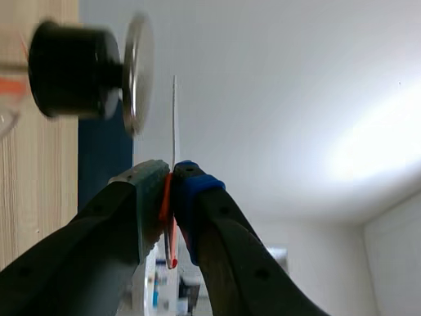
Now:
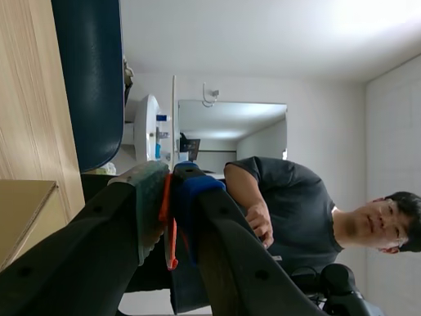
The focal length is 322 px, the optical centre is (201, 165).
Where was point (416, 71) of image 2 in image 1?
[406, 215]
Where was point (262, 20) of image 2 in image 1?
[256, 173]
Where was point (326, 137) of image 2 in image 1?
[331, 282]
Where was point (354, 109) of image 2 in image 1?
[354, 252]
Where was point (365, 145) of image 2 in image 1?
[374, 290]
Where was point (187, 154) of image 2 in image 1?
[186, 300]
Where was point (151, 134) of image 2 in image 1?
[150, 280]
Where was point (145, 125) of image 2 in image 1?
[144, 270]
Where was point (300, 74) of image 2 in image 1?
[296, 218]
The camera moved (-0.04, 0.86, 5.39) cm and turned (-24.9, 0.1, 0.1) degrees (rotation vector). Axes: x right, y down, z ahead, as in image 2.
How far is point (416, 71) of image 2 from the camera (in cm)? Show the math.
Match in image 1: (406, 215)
Lens distortion: too large to triangulate
Depth ≈ 221.6 cm
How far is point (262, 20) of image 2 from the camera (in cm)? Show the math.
Match in image 1: (256, 173)
Lens distortion: small
Without the rotation = (256, 173) rotated by (24.9, -0.1, -0.1) degrees = (260, 25)
Shift in y = 25 − 20 = 5 px, too small to triangulate
Depth ≈ 183.3 cm
